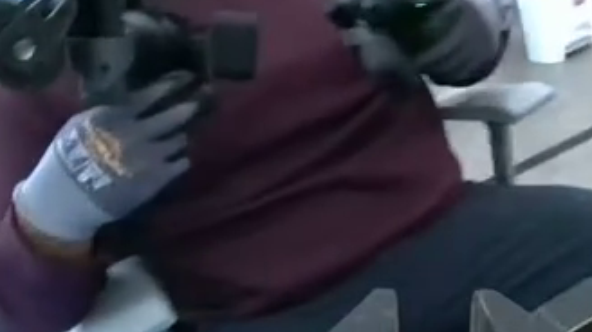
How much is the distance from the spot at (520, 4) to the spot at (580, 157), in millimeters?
Roughly 1040 millimeters.
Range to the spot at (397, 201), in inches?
Estimated at 28.6 inches.
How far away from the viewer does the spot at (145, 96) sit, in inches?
Depth: 19.2 inches.
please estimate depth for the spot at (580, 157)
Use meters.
Approximately 1.917 meters.
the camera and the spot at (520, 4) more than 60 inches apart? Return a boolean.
True
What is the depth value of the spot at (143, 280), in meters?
About 0.703 meters from the camera.
